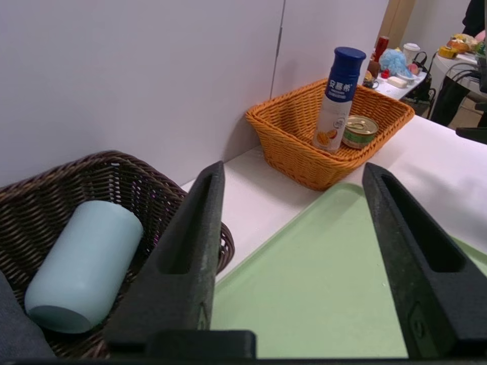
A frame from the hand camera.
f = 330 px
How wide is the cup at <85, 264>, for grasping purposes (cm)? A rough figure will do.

Maybe 7 centimeters.

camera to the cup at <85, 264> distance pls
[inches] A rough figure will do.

Approximately 11 inches.

